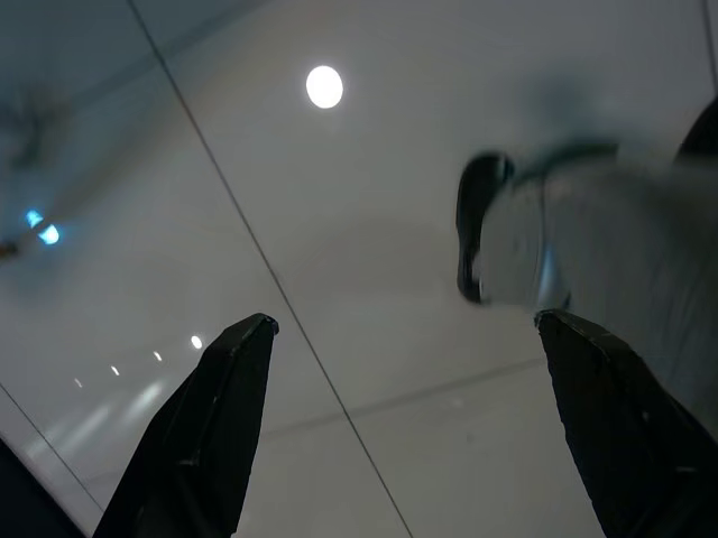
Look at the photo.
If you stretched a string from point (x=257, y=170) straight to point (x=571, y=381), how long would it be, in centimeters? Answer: 54.8 centimeters.
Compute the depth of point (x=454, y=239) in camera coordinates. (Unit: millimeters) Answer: 576 millimeters.
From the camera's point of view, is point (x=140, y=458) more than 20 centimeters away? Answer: No.
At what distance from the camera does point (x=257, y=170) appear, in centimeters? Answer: 59.0 centimeters.
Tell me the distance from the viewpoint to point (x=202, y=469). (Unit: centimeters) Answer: 6.8 centimeters.
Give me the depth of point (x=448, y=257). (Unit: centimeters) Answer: 58.8 centimeters.
